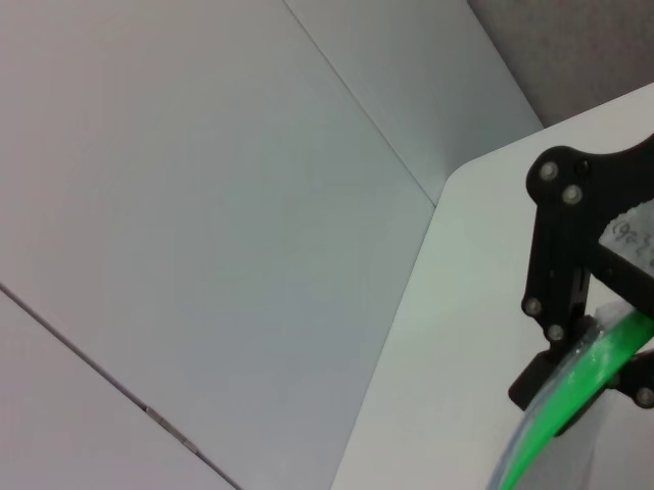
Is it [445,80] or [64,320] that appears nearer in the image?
[64,320]

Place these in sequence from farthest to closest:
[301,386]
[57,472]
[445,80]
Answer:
[445,80] → [301,386] → [57,472]

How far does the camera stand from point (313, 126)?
20.51 inches

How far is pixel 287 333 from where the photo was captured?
18.79 inches

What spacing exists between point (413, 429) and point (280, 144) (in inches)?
9.35

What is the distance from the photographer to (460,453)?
0.381m

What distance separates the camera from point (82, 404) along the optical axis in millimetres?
364

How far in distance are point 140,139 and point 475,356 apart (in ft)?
0.876

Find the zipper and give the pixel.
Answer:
(557, 423)

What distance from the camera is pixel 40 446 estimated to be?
0.346 m

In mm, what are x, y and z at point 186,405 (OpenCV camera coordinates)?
(-88, 104, 410)

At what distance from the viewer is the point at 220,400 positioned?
1.405 ft

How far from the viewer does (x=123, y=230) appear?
0.395m

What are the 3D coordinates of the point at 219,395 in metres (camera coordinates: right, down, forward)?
(-0.069, 0.102, 0.428)

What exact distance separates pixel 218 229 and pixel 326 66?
18.8cm

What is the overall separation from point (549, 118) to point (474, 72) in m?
0.138

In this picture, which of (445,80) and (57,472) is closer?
(57,472)

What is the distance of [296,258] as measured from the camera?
0.493m
